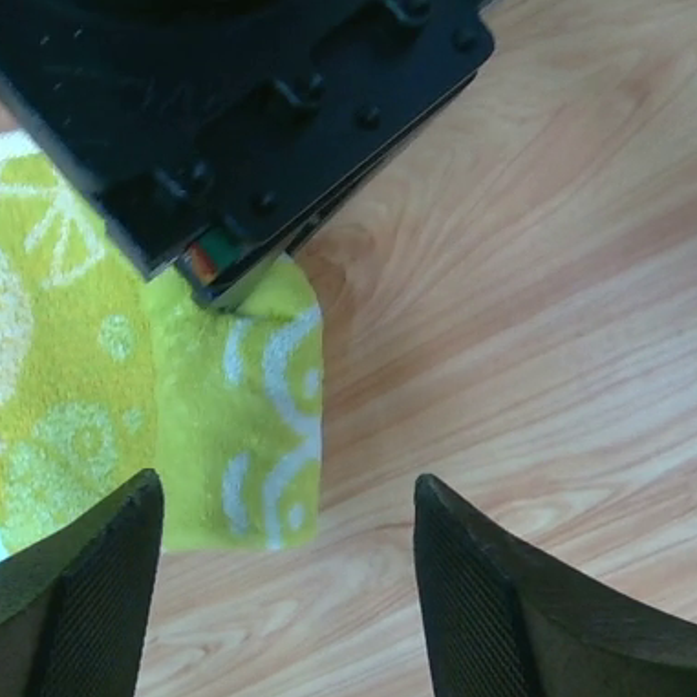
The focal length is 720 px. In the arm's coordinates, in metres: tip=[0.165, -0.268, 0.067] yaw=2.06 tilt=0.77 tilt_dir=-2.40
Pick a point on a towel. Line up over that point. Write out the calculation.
Towel: pixel (63, 375)
Where the gripper would land: (316, 469)
Gap right in the image ≈ -0.076 m
Gap up in the image ≈ 0.020 m
Image right, in the arm's axes = (cos(yaw), sin(yaw)) = (cos(2.06), sin(2.06)) = (-0.470, 0.883)
Image up, in the arm's axes = (-sin(yaw), cos(yaw)) = (-0.883, -0.470)
Move = gap right · image right + gap up · image up = -0.076 · (-0.470, 0.883) + 0.020 · (-0.883, -0.470) = (0.018, -0.077) m
Target = tip + move = (0.165, -0.268) + (0.018, -0.077) = (0.183, -0.345) m
Distance to move = √(0.018² + (-0.077)²) = 0.079 m
Lined up before the move (within 0.02 m)? 0.079 ≥ 0.02, so no
